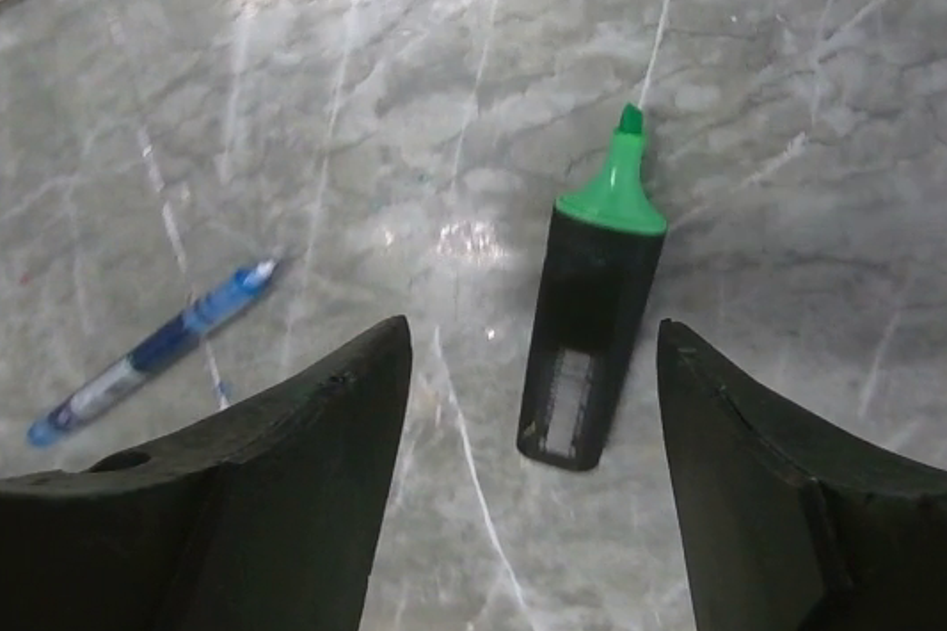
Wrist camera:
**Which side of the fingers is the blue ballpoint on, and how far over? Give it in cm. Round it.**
left 9

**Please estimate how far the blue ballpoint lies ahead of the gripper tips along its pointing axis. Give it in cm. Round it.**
3

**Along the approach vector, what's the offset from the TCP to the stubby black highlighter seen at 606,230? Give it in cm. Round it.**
3

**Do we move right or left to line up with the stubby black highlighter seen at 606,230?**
right

